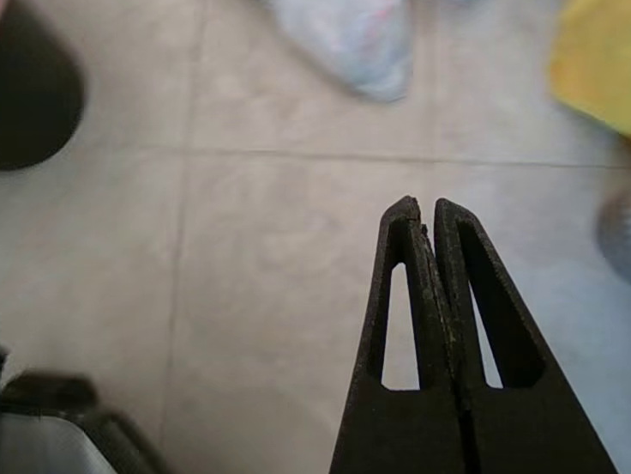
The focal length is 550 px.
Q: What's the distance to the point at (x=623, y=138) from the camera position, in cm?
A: 66.3 centimeters
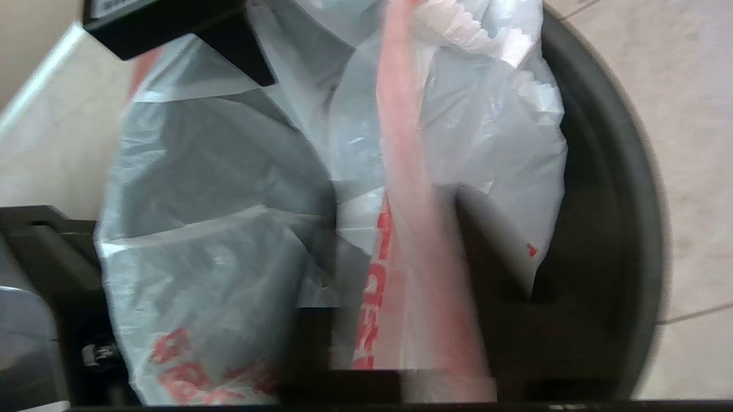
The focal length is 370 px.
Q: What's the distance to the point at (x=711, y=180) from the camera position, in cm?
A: 31.1 centimeters
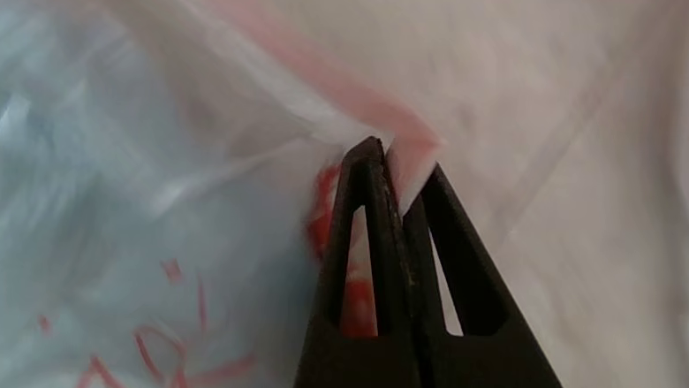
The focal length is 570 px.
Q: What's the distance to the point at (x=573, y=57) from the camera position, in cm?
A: 34.1 centimeters
